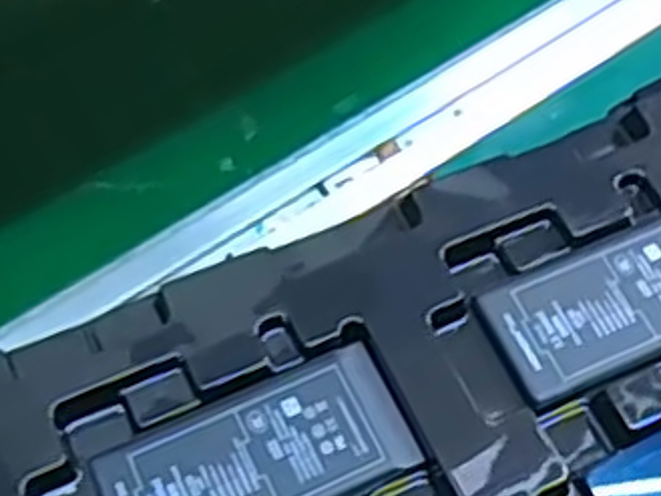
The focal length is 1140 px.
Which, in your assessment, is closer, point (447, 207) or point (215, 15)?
point (447, 207)

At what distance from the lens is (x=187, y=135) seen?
539mm

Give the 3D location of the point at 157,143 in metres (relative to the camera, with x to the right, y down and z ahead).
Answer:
(-0.082, -0.050, 0.543)

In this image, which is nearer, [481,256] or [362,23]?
[481,256]

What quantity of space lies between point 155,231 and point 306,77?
124 mm

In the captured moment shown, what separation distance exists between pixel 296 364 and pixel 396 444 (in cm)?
3.4

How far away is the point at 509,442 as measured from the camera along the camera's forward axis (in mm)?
289

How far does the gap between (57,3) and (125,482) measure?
31.0 cm

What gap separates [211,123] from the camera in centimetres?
54.1

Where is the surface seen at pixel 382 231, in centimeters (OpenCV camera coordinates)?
(1.5, -0.5, 31.8)

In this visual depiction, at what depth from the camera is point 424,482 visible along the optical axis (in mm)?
290

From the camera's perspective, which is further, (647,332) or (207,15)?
(207,15)

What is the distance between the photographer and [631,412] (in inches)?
11.49

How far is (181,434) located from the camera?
29.1 centimetres

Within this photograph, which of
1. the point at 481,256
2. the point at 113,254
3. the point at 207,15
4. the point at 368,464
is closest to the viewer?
the point at 368,464

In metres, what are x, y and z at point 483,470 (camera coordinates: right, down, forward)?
(0.038, 0.055, 0.284)

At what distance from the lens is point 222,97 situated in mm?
559

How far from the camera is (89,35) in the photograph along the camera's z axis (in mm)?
537

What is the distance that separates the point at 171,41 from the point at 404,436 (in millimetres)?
315

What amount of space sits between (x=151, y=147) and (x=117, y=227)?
0.178 ft

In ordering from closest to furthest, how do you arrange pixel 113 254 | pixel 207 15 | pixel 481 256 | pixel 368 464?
pixel 368 464 < pixel 481 256 < pixel 113 254 < pixel 207 15

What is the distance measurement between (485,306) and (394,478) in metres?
0.055

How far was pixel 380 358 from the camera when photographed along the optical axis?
0.300 m
